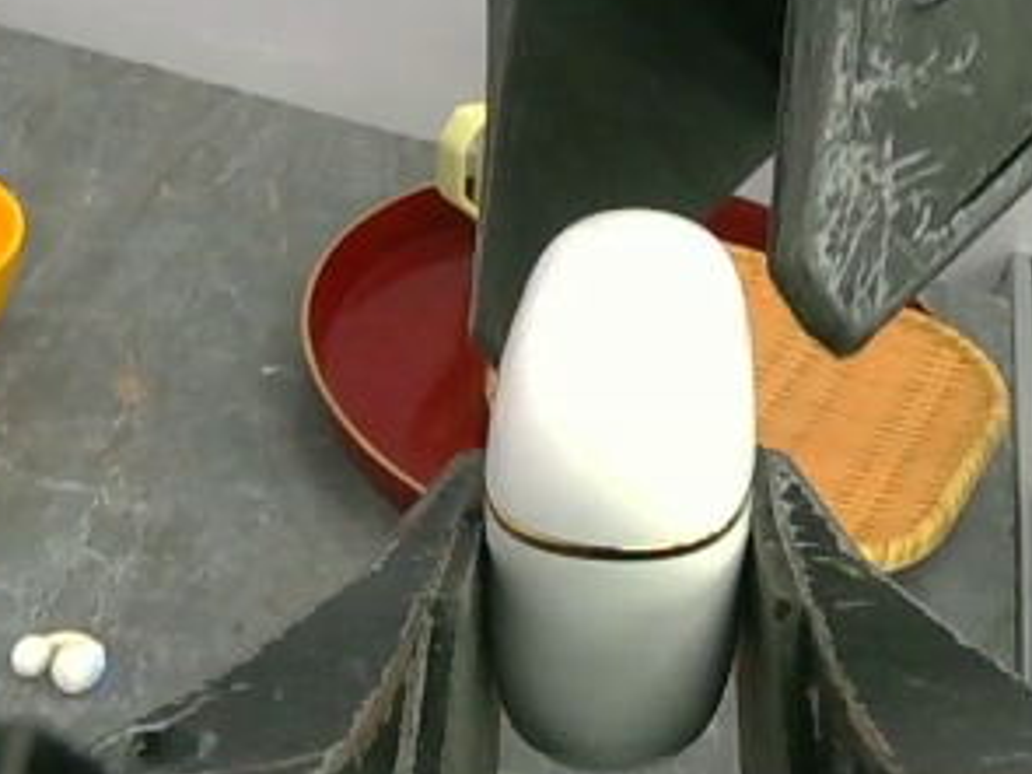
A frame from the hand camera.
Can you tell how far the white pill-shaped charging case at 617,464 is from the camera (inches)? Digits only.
4.2
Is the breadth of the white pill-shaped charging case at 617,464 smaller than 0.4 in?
No.
